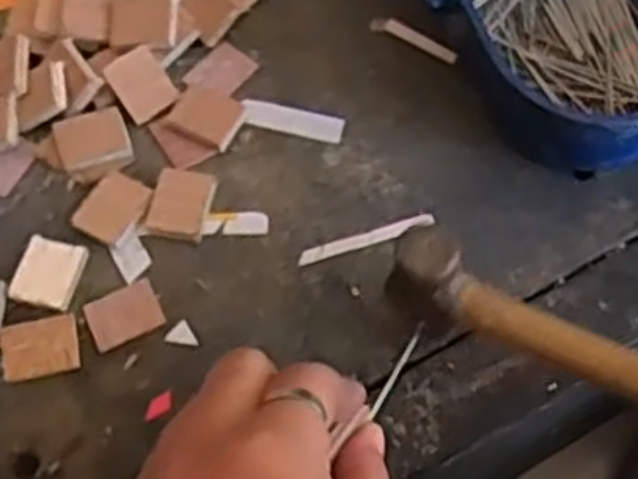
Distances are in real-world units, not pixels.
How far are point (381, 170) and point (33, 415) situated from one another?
145 millimetres

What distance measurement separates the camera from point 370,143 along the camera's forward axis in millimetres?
361

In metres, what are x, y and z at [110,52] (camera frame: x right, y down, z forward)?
(-0.077, -0.071, 0.378)

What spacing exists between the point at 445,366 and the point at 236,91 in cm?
13.4

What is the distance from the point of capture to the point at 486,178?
350 millimetres

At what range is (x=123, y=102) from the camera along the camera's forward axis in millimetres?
370

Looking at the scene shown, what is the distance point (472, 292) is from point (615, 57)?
13.1 centimetres

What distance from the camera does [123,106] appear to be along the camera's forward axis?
0.37 meters

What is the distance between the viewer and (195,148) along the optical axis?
364 mm

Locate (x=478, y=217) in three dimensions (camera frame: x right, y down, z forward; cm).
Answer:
(5.8, -0.8, 34.4)

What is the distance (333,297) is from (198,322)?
0.05 metres

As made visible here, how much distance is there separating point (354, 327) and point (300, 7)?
0.14m

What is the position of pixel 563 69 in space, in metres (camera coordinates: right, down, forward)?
(0.093, -0.065, 0.355)

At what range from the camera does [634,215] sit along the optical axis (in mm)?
335

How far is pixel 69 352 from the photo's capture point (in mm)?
339

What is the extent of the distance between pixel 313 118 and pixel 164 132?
0.181 ft

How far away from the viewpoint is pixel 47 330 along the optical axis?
1.123 ft

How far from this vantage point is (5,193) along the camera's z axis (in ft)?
1.21
